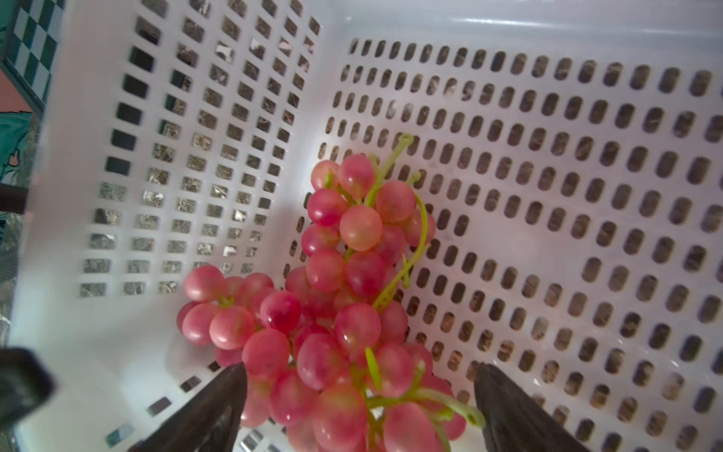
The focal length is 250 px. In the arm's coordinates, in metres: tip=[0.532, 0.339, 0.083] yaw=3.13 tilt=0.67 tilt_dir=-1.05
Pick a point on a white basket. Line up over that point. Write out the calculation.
White basket: at (561, 264)
Going straight down, the gripper lands at: (393, 337)
Gap right in the image ≈ 0.079 m
Gap up in the image ≈ 0.040 m
Image right, in the arm's axes = (cos(yaw), sin(yaw)) = (cos(3.13), sin(3.13)) = (-1.000, 0.012)
Image up, in the arm's axes = (-sin(yaw), cos(yaw)) = (-0.012, -1.000)
Move = gap right × image right + gap up × image up = 0.079 × (-1.000, 0.012) + 0.040 × (-0.012, -1.000) = (-0.079, -0.039) m
New position = tip + move = (0.532, 0.339) + (-0.079, -0.039) = (0.453, 0.300) m
Length of the move = √((-0.079)² + (-0.039)²) = 0.088 m
Lined up already (within 0.02 m)? 0.088 ≥ 0.02, so no
